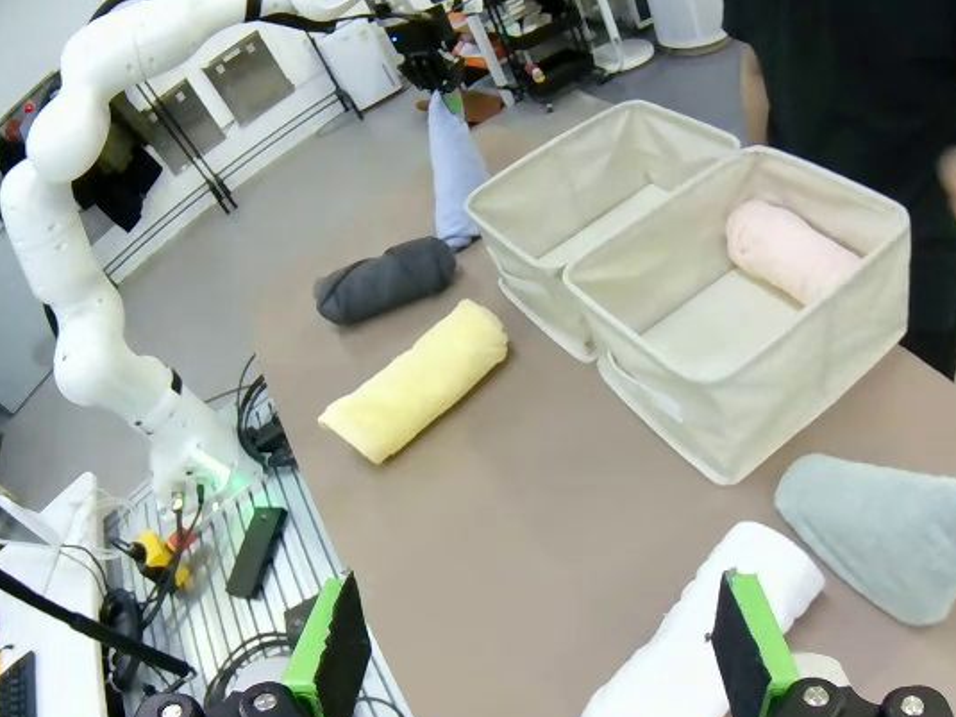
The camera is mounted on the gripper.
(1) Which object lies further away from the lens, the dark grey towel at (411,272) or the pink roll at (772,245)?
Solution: It would be the dark grey towel.
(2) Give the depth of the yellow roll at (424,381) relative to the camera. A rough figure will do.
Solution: Its depth is about 28 inches.
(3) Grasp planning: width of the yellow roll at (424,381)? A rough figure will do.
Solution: Around 3 inches across.
